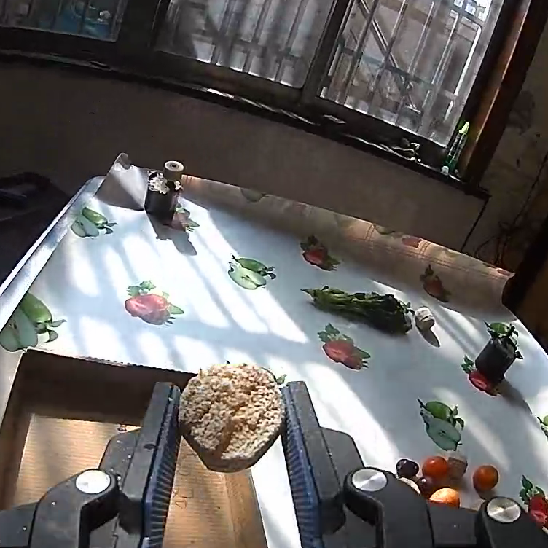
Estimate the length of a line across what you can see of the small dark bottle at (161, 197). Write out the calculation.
Actual size: about 10.7 cm
Edges: (156, 219), (170, 160)
Size in pixels = sqrt((170 - 156)^2 + (219 - 160)^2) = 61 px
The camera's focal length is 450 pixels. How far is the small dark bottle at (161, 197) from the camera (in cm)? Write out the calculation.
Distance from the camera = focal length * actual size / size in pixels = 450 * 10.7 / 61 = 78.9 cm
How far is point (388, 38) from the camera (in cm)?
133.8
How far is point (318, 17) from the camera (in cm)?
131.3
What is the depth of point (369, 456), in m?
0.452
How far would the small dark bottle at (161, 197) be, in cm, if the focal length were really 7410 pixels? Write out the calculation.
Distance from the camera = focal length * actual size / size in pixels = 7410 * 10.7 / 61 = 1299.8 cm
